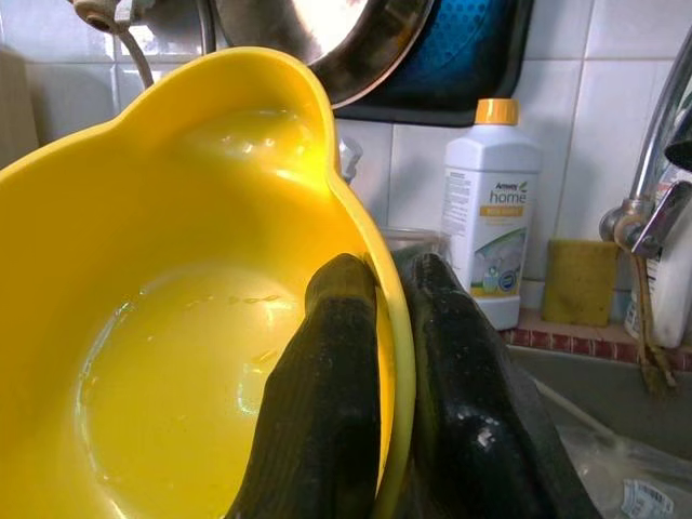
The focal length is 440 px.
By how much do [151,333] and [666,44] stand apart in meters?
0.514

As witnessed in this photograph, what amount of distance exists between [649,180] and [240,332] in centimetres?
43.8

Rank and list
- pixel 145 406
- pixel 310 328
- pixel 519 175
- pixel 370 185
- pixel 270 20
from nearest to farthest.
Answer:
pixel 310 328
pixel 145 406
pixel 519 175
pixel 270 20
pixel 370 185

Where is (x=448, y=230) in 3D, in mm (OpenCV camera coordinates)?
(104, -23, 436)

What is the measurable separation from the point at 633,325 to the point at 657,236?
4.01 inches

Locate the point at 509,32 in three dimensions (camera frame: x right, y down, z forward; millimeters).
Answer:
(157, -210, 411)

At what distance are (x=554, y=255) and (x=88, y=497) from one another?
44.7 centimetres

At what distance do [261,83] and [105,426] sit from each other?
4.53 inches

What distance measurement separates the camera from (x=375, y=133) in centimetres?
50.4

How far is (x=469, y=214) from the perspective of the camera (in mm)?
403

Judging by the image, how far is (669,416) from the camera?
1.330 feet

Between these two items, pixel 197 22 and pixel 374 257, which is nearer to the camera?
pixel 374 257

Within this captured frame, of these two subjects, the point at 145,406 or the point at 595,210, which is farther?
the point at 595,210

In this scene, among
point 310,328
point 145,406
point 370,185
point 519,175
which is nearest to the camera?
point 310,328

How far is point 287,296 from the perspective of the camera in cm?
13.9

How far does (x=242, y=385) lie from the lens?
0.128 m

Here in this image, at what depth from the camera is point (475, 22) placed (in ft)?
1.339

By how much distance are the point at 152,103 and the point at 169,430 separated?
98 mm

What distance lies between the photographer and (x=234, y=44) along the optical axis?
469 mm

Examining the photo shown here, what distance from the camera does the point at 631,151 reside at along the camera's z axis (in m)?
0.440

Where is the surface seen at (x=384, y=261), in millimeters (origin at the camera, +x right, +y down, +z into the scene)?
(7, 1, 81)

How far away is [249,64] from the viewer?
0.118 m

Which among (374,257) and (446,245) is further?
(446,245)
